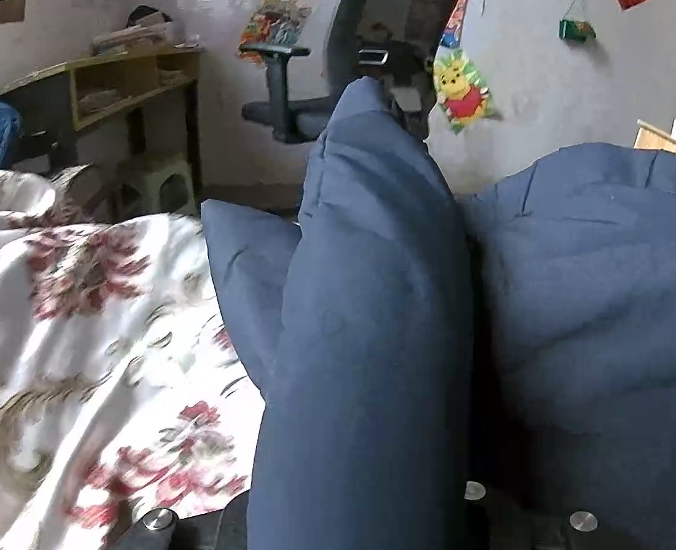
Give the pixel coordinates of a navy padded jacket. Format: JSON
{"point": [643, 306]}
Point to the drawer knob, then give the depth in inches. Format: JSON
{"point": null, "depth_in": null}
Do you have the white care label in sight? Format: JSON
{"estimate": false}
